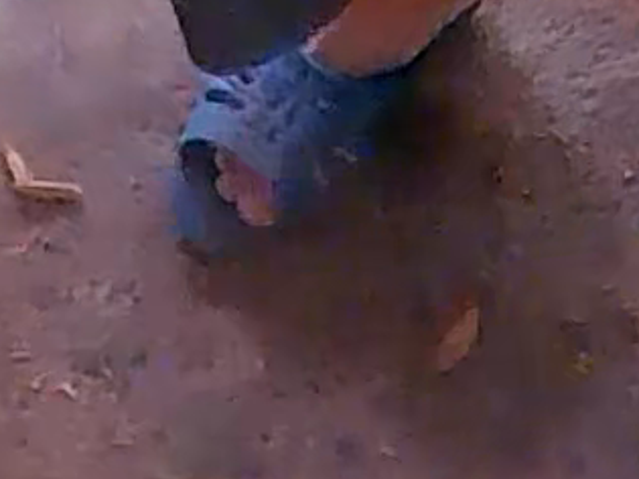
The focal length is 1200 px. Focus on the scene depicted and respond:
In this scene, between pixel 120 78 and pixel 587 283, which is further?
pixel 120 78

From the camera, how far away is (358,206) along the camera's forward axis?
0.594 metres

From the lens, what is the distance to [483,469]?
0.531 metres

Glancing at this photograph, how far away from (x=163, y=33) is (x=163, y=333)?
17.6cm

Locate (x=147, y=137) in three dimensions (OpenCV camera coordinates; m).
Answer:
(-0.088, -0.053, 0.624)

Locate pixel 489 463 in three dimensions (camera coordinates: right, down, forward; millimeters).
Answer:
(76, 100, 532)

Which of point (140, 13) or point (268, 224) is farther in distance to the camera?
point (140, 13)

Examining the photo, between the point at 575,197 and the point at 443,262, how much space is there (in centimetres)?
7.6

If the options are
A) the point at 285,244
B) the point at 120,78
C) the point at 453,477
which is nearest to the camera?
the point at 453,477

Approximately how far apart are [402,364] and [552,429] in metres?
0.075

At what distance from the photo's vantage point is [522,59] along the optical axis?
63.5 centimetres

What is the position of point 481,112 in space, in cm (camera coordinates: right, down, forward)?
(8.5, -6.6, 62.1)

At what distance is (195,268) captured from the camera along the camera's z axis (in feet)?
1.916

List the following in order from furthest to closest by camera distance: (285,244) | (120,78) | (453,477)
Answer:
(120,78)
(285,244)
(453,477)

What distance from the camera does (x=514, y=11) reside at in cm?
64.8

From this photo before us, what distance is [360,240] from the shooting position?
0.585m

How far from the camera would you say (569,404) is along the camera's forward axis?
1.788 feet

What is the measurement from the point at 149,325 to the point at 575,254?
0.208m

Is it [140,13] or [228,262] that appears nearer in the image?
[228,262]

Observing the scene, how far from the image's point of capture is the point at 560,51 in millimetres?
636

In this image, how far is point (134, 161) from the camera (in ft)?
2.030

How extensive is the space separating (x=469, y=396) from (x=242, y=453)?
0.106m

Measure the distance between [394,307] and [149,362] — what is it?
0.117 m
